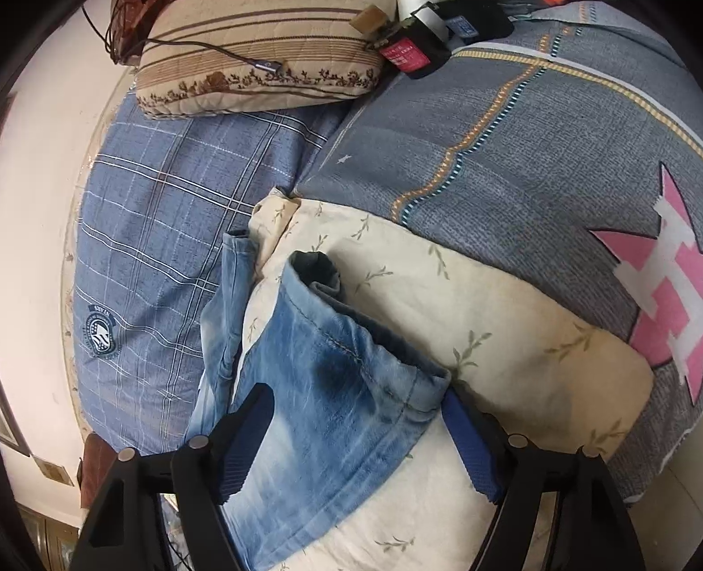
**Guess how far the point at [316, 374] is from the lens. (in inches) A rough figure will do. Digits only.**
6

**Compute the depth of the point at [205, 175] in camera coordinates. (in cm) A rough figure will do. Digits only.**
38

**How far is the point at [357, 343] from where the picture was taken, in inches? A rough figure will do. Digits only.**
5

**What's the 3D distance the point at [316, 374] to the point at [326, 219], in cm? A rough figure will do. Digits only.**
13

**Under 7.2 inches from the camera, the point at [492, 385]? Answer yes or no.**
yes

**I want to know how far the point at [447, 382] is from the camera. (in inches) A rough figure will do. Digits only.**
4

